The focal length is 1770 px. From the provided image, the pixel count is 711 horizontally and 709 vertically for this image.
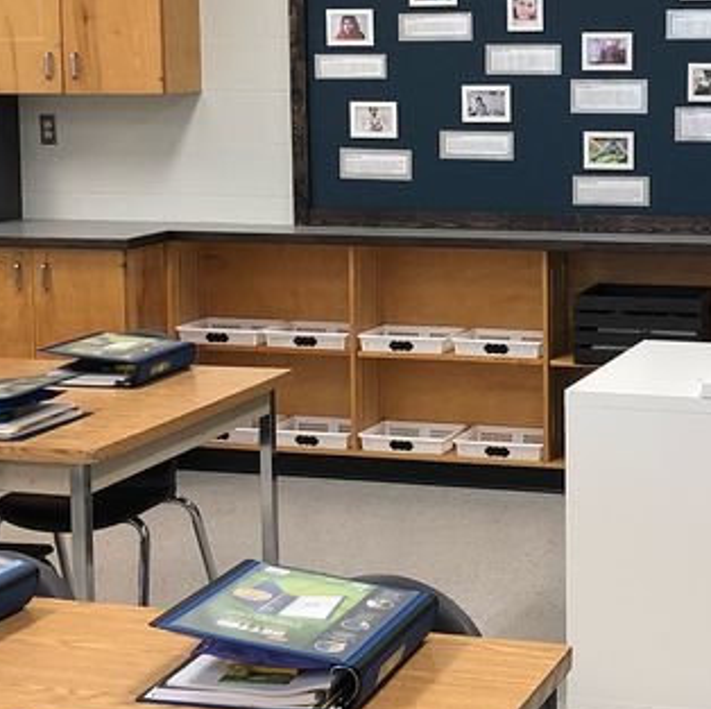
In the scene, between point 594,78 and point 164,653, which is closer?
point 164,653

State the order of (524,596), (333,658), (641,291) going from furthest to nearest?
(641,291)
(524,596)
(333,658)

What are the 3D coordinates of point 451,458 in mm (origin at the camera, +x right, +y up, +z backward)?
(352, -378, -6459)

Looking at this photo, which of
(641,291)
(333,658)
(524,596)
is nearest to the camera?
(333,658)

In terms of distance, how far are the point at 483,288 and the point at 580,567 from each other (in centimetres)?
257

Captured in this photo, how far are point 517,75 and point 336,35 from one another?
737 mm

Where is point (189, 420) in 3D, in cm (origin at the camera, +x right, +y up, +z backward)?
(-38, -15, -413)

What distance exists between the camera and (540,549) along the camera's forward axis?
5662 millimetres

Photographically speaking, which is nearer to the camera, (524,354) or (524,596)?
(524,596)

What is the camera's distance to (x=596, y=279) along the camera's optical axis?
652 centimetres

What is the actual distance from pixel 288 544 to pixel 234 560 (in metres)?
0.23

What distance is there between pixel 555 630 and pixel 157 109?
308 cm

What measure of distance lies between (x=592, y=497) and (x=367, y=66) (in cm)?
294

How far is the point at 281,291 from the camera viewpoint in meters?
6.96

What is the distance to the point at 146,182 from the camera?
280 inches

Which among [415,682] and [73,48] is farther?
[73,48]

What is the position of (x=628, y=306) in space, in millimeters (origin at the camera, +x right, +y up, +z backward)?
(943, 162, -6063)

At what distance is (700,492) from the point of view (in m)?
4.02

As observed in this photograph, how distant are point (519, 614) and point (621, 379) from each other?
103cm

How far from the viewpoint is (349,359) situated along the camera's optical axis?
6.69 m

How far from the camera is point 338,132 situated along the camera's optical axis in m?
6.74

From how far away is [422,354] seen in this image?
6.40 m

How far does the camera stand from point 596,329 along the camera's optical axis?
20.0ft
